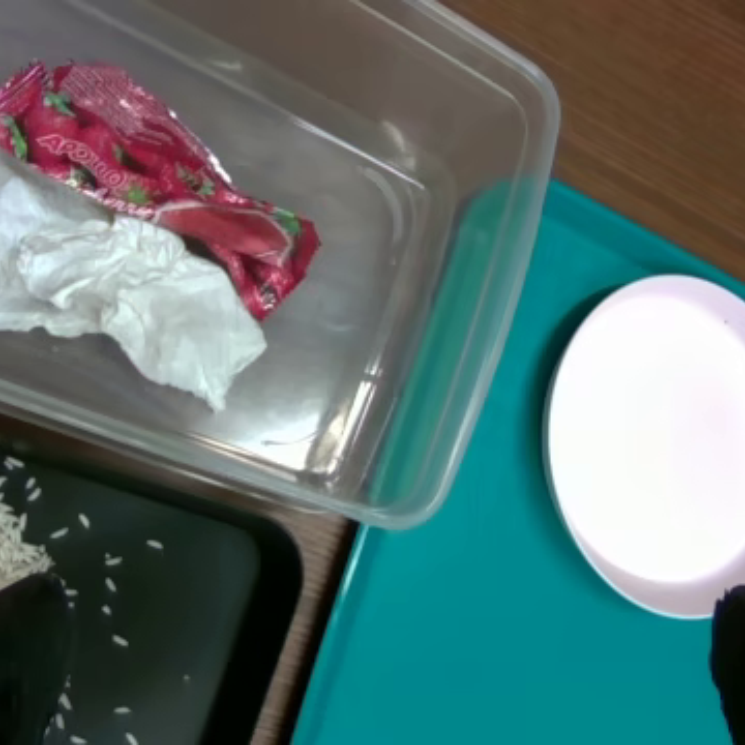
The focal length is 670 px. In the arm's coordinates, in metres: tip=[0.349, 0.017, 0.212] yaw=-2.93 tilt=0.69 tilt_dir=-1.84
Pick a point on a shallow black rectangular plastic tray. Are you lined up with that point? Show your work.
Shallow black rectangular plastic tray: pixel (201, 603)
Spot straight below the gripper: (213, 515)
Error right in the picture ≈ -0.003 m
Error up in the picture ≈ -0.038 m
Picture right, in the arm's axes = (cos(yaw), sin(yaw)) = (cos(-2.93), sin(-2.93)) = (-0.978, -0.210)
Picture up, in the arm's axes = (-sin(yaw), cos(yaw)) = (0.210, -0.978)
Move = error right * picture right + error up * picture up = -0.003 * (-0.978, -0.210) + (-0.038) * (0.210, -0.978) = (-0.005, 0.038) m
Goal = tip + move = (0.349, 0.017) + (-0.005, 0.038) = (0.344, 0.055) m
Distance to move = sqrt((-0.005)^2 + 0.038^2) = 0.038 m
Lined up (within 0.02 m)? 0.038 >= 0.02, so no
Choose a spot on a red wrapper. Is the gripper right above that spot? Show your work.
Red wrapper: pixel (69, 116)
Spot straight below the gripper: (213, 515)
Error right in the picture ≈ -0.066 m
Error up in the picture ≈ 0.150 m
Picture right, in the arm's axes = (cos(yaw), sin(yaw)) = (cos(-2.93), sin(-2.93)) = (-0.978, -0.210)
Picture up, in the arm's axes = (-sin(yaw), cos(yaw)) = (0.210, -0.978)
Move = error right * picture right + error up * picture up = -0.066 * (-0.978, -0.210) + 0.150 * (0.210, -0.978) = (0.096, -0.133) m
Goal = tip + move = (0.349, 0.017) + (0.096, -0.133) = (0.445, -0.116) m
Distance to move = sqrt(0.096^2 + (-0.133)^2) = 0.164 m
Lined up (within 0.02 m)? 0.164 >= 0.02, so no
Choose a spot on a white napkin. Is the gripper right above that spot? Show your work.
White napkin: pixel (92, 272)
Spot straight below the gripper: (213, 515)
Error right in the picture ≈ -0.054 m
Error up in the picture ≈ 0.095 m
Picture right, in the arm's axes = (cos(yaw), sin(yaw)) = (cos(-2.93), sin(-2.93)) = (-0.978, -0.210)
Picture up, in the arm's axes = (-sin(yaw), cos(yaw)) = (0.210, -0.978)
Move = error right * picture right + error up * picture up = -0.054 * (-0.978, -0.210) + 0.095 * (0.210, -0.978) = (0.073, -0.082) m
Goal = tip + move = (0.349, 0.017) + (0.073, -0.082) = (0.422, -0.065) m
Distance to move = sqrt(0.073^2 + (-0.082)^2) = 0.110 m
Lined up (within 0.02 m)? 0.110 >= 0.02, so no
